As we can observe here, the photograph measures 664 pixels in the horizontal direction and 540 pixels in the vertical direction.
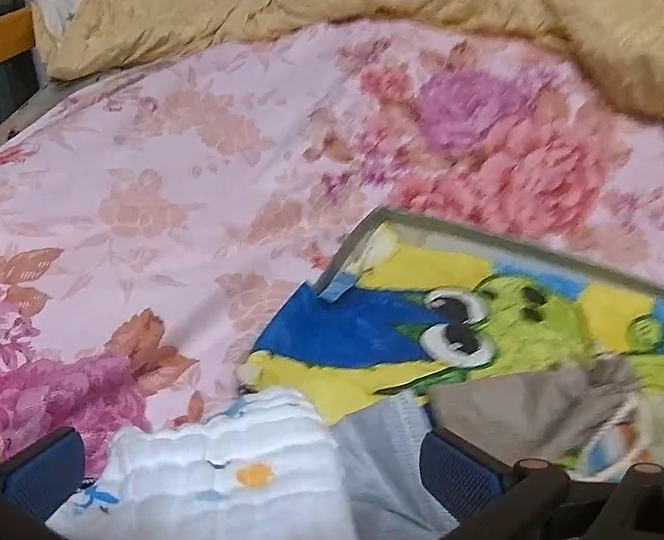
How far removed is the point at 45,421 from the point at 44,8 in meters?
0.562

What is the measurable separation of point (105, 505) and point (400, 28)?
1.945ft

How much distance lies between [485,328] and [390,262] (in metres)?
0.104

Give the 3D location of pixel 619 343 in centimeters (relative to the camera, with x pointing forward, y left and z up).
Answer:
(38.4, -23.9, -5.5)

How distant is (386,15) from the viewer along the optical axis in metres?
0.604

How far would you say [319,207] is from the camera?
18.61 inches

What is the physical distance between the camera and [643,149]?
20.39 inches

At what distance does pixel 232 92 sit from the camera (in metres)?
0.544

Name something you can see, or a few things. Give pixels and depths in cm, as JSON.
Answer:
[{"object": "frog-print cloth", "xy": [494, 338], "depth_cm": 39.0}]

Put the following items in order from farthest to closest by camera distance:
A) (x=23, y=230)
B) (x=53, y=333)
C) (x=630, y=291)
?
1. (x=630, y=291)
2. (x=23, y=230)
3. (x=53, y=333)

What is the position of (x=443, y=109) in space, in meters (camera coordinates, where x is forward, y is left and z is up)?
(0.552, -0.125, 0.175)

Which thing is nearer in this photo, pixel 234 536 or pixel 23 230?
pixel 234 536

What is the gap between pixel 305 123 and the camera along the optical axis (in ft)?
1.710

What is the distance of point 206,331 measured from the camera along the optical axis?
35.2 cm

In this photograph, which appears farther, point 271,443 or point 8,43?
point 8,43

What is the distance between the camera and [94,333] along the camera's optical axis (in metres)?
0.308

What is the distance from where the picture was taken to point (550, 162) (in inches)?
20.55

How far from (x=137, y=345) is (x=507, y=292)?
29.8cm
